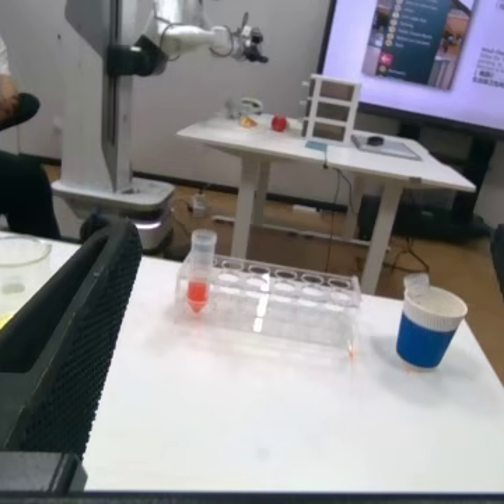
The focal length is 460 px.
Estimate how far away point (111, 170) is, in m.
2.28
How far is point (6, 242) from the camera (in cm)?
51.5
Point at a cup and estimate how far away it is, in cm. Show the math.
Location: (436, 310)
Edges: (425, 367), (438, 289)
Span in the image = sqrt((438 - 425)**2 + (367 - 289)**2) = 79 px
Real span ~ 10.2 cm
Depth = focal length * real span / span in the image = 460 * 10.2 / 79 = 59.4 cm
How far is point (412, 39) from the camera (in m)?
2.82
